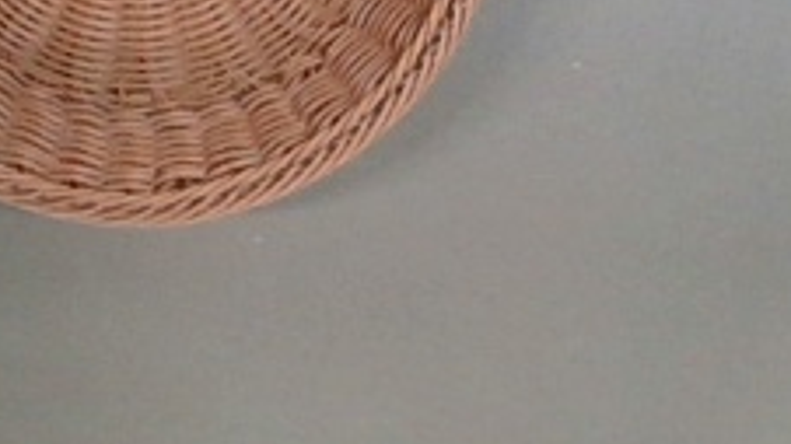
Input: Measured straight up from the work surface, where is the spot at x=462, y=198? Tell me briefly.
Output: Its height is 0.0 cm.
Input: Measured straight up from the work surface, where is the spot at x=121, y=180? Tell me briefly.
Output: It's 4.6 cm up.
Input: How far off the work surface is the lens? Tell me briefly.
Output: The camera is at 58.4 cm.
